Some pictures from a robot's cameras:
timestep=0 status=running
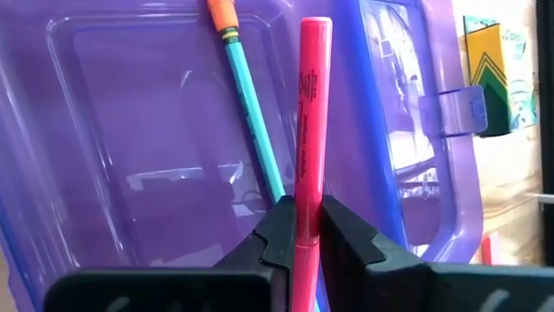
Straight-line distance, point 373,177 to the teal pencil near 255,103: 10.2 centimeters.
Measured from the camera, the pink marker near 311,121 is 9.0 centimeters away.
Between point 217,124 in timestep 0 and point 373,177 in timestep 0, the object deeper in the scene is point 373,177 in timestep 0.
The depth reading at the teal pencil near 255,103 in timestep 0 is 13.9 centimeters.
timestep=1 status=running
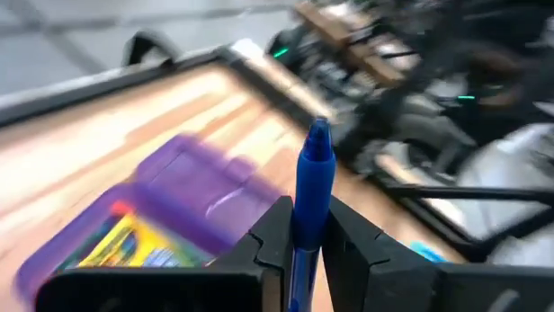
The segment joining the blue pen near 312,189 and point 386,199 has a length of 61.5 centimeters.
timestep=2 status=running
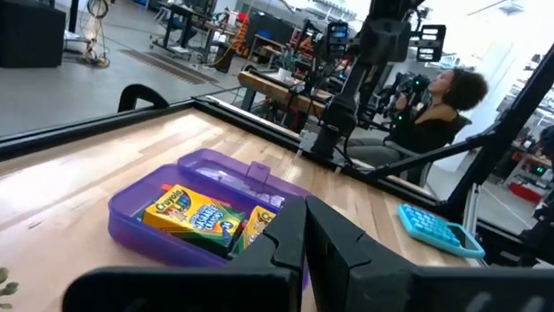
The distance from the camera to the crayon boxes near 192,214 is 33.7 centimeters.
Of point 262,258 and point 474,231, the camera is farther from point 474,231.
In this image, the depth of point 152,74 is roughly 411.7 centimeters.
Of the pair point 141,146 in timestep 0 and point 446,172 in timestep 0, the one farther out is point 446,172 in timestep 0.
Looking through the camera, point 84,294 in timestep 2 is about 3.4 centimeters away.
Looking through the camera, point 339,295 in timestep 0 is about 7.8 centimeters away.
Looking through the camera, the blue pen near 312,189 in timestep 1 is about 8.2 centimeters away.
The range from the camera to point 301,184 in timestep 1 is 8.4 centimeters.
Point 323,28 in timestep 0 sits 8.5 centimeters from the camera.
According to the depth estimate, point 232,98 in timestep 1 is 61.6 centimeters from the camera.
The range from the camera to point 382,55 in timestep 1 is 161.4 centimeters.
